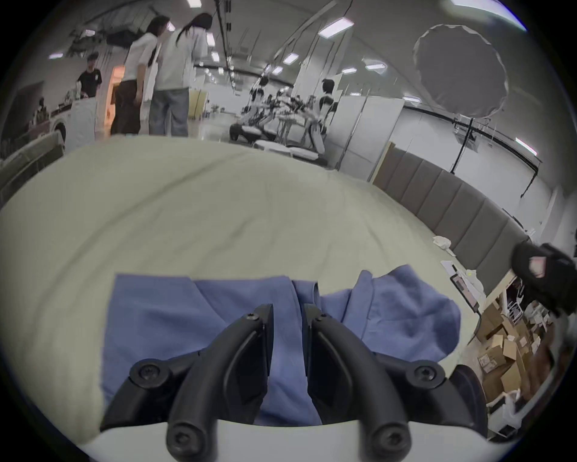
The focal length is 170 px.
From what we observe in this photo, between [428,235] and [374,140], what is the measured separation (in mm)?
2505

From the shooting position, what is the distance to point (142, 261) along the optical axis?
0.527 feet

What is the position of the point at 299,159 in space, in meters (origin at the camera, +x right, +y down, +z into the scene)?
(0.166, -1.036, 2.348)

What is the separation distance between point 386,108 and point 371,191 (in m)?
2.463

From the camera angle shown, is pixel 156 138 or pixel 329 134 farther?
pixel 329 134

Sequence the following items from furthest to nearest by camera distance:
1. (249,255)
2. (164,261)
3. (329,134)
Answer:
(329,134) → (249,255) → (164,261)

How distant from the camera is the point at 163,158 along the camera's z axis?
430 millimetres

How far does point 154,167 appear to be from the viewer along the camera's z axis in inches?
14.22

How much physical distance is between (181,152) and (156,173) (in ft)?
0.780

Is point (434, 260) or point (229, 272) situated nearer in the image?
point (229, 272)

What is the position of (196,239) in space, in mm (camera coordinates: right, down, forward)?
(-132, 12, 224)

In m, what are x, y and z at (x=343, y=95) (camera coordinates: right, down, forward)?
(1.307, -3.250, 3.141)

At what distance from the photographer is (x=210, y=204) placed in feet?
1.001

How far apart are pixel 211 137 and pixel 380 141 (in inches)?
133.77

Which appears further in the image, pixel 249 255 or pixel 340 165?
pixel 340 165

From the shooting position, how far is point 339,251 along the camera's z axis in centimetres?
32.0

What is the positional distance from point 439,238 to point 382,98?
2.931 meters

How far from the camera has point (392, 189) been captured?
1.032 meters

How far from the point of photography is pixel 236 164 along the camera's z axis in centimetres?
55.3

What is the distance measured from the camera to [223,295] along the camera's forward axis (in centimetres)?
15.8

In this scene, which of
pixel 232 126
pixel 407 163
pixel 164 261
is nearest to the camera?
pixel 164 261

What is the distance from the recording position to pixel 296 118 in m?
3.232

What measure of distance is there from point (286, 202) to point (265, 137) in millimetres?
4548
